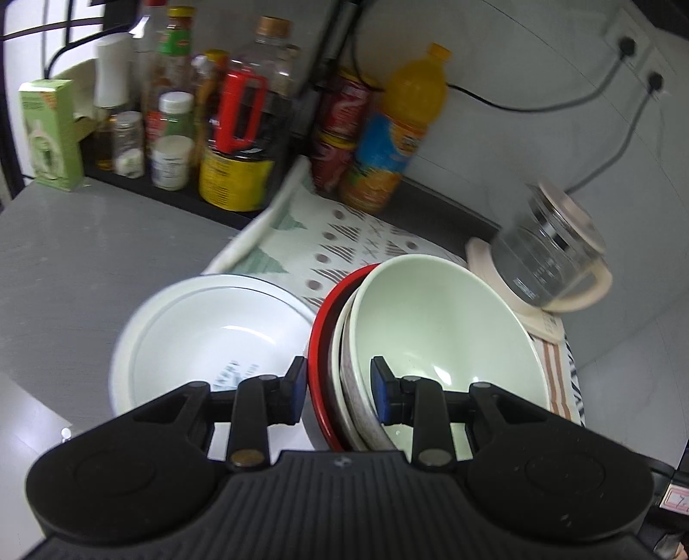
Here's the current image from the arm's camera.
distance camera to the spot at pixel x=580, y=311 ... 703 mm
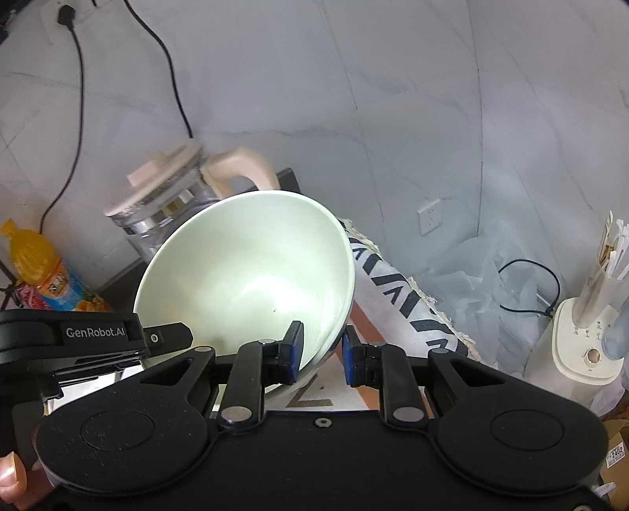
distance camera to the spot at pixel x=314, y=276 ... 186 mm
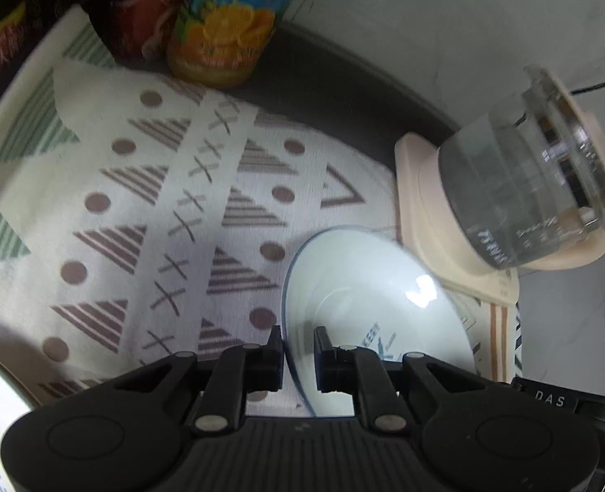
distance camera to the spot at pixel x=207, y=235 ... 186 mm
